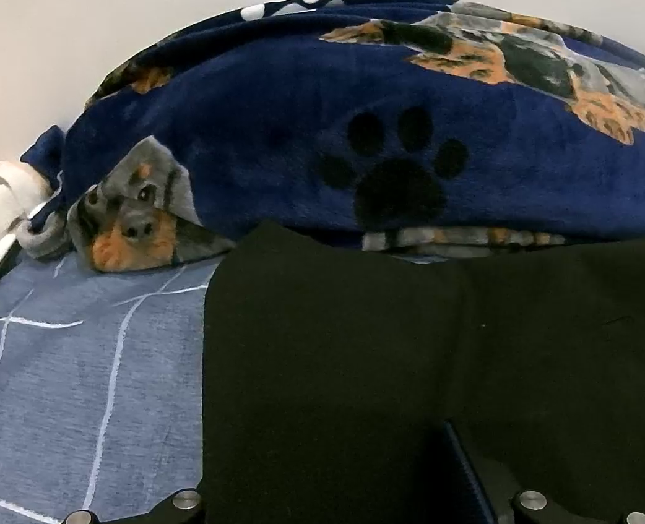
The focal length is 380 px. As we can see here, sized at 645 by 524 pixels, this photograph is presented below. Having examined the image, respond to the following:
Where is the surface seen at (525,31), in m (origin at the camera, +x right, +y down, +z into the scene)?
(0.168, -0.214, 0.258)

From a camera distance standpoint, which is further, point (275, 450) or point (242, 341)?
point (242, 341)

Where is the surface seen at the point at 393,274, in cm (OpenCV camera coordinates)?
(3.0, 0.5, 15.8)

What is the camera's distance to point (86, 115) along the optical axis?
0.287 meters

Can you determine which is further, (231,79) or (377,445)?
(231,79)

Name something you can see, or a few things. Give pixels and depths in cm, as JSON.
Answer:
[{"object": "pants", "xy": [415, 354], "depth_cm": 12.6}, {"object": "bed", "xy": [43, 377], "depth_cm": 15.4}, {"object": "blanket", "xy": [291, 154], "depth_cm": 19.6}]

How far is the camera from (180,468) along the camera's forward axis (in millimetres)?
118

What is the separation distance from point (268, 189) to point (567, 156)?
17.3cm

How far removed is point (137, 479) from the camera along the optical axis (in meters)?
0.113

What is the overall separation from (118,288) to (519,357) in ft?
0.707

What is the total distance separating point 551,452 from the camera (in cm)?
9.9

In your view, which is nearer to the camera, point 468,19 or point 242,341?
point 242,341

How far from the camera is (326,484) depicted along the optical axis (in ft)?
0.305

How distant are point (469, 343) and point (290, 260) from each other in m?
0.080

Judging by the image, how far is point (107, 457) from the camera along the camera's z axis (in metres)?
0.120

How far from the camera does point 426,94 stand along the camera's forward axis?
0.190m

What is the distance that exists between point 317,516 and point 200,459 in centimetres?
5.6

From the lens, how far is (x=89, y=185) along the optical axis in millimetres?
246
